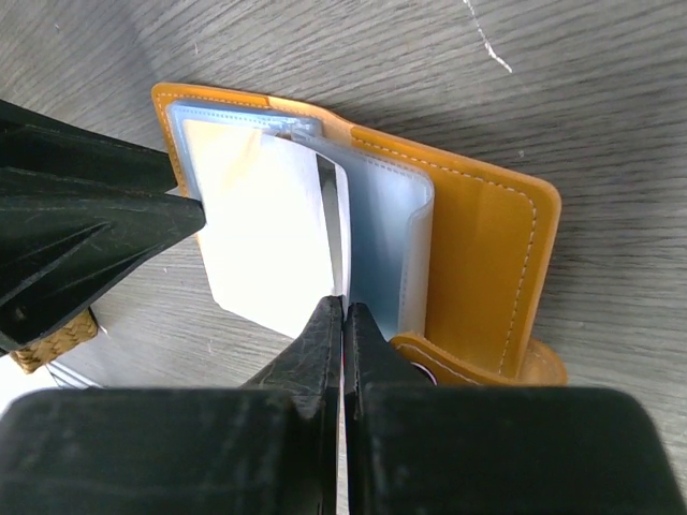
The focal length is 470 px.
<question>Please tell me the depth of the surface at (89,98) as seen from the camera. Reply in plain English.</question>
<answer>The distance between the camera and the surface at (89,98) comes out to 232 mm.</answer>
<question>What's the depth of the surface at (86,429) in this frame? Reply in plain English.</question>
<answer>The surface at (86,429) sits 33 mm from the camera.</answer>
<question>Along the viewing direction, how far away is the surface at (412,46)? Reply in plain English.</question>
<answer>The distance between the lens and the surface at (412,46) is 114 mm.</answer>
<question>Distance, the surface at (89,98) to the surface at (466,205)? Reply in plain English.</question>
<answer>The real-world distance between the surface at (89,98) and the surface at (466,205) is approximately 209 mm.</answer>
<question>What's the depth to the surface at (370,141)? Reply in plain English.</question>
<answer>The estimated depth of the surface at (370,141) from the camera is 125 mm.</answer>
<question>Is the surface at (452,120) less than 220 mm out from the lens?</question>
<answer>yep</answer>
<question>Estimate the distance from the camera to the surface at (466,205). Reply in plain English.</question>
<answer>The image puts the surface at (466,205) at a depth of 109 mm.</answer>
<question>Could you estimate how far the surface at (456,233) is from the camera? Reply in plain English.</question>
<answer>In this image, the depth of the surface at (456,233) is roughly 114 mm.</answer>
